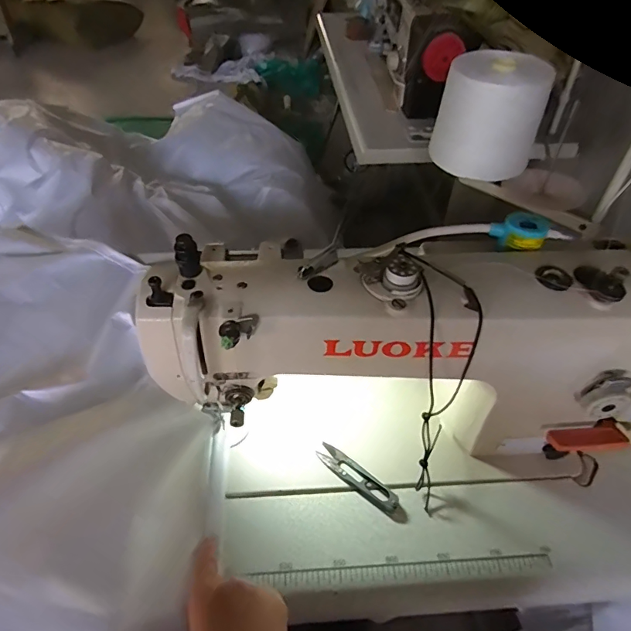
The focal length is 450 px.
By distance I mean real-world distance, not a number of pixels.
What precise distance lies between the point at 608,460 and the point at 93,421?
56.8 centimetres

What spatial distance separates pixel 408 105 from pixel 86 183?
84.3cm

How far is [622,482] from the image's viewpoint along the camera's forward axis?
0.500m

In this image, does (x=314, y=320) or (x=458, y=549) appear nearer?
(x=314, y=320)

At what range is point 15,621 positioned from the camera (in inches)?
12.26

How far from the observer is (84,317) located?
620 mm

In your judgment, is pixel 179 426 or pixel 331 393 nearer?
pixel 179 426

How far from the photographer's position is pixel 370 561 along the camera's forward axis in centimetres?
42.8

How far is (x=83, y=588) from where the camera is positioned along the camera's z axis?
0.336 metres

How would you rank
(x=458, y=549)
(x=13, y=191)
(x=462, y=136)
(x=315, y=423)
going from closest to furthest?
(x=458, y=549), (x=315, y=423), (x=462, y=136), (x=13, y=191)

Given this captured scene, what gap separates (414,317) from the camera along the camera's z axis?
1.173 ft

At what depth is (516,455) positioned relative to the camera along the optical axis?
509 millimetres

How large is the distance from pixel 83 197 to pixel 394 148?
749mm

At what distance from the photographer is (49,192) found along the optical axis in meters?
1.092

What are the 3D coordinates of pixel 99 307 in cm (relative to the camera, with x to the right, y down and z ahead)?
(-30.2, -1.1, 62.5)

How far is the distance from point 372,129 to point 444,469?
88.2cm

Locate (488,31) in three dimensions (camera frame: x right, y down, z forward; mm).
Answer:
(403, -663, 1043)

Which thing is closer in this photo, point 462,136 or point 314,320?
point 314,320

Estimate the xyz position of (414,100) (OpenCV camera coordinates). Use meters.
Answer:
(0.259, -0.559, 1.164)

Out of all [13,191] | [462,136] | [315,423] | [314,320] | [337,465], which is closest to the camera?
[314,320]

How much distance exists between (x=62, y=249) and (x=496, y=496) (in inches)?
28.57

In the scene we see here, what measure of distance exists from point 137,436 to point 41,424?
8.6cm

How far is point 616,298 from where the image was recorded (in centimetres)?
35.9
